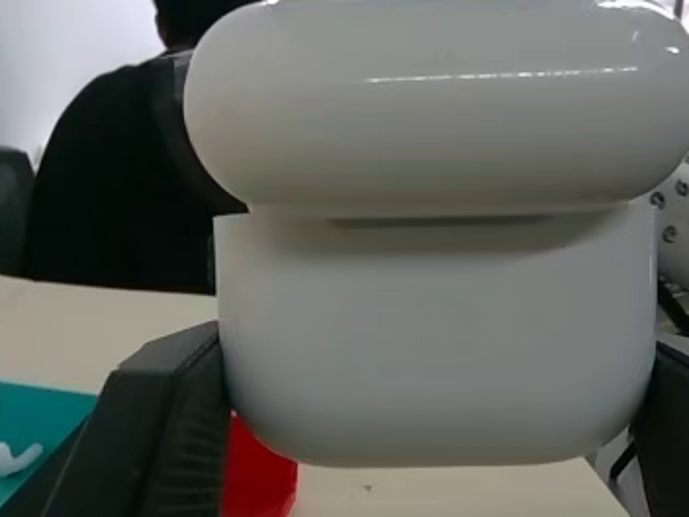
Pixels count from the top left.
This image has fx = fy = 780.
The estimated distance from the white case @ column 435, row 249 to point column 496, row 302 is 0.9 centimeters.
Measured in 3D, the distance from point column 560, row 277 to point column 400, row 320 is 1.8 centimeters.
The distance from the camera to the white case @ column 435, row 249 is 8.4 centimeters.
